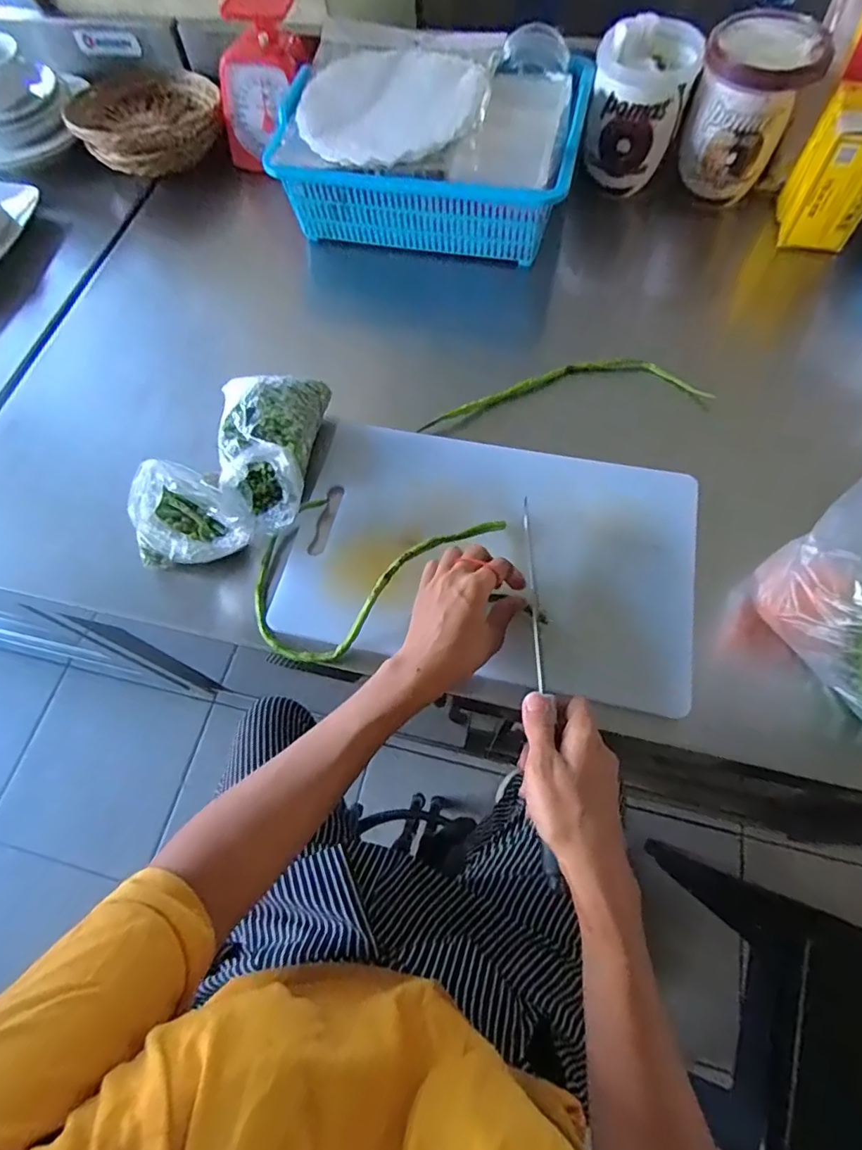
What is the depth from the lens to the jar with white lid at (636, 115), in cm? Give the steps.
Edge pixels: (668, 16), (602, 189)
Physical span across the view ≈ 22.2 cm
Apparent span = √((668 - 602)² + (189 - 16)²) = 185 px
Focal length ≈ 540 px
Distance from the camera = focal length × physical span / apparent span = 540 × 22.2 / 185 = 64.8 cm
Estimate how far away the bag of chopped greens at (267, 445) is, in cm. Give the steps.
Edge pixels: (272, 375), (272, 535)
Physical span across the view ≈ 14.8 cm
Apparent span = 535 - 375 = 160 px
Distance from the camera = focal length × physical span / apparent span = 540 × 14.8 / 160 = 50.0 cm
